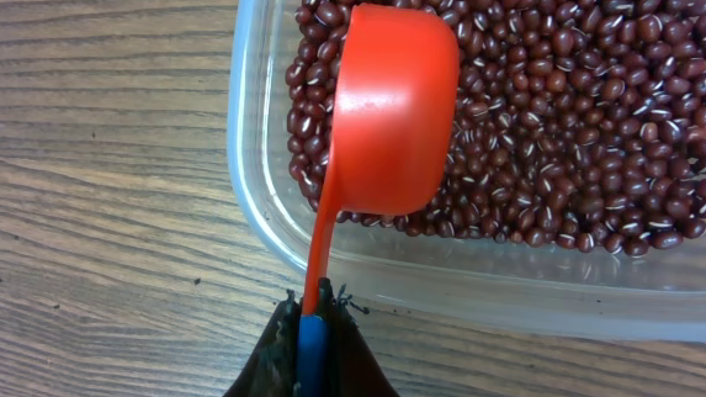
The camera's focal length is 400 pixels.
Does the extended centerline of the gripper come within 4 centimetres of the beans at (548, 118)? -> no
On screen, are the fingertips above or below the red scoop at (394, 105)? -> The fingertips appear below the red scoop at (394, 105) in the shot.
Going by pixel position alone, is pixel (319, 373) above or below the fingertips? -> Pixel (319, 373) appears below the fingertips in the 2D image.
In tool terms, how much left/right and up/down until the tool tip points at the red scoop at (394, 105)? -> Approximately 1.7 centimetres right and 4.6 centimetres up.
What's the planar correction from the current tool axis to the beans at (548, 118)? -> The gripper should go 8.2 centimetres right and 3.0 centimetres up.
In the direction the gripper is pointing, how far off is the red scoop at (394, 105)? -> Around 2.4 centimetres to go.
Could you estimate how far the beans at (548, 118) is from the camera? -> Its depth is about 14.6 centimetres.
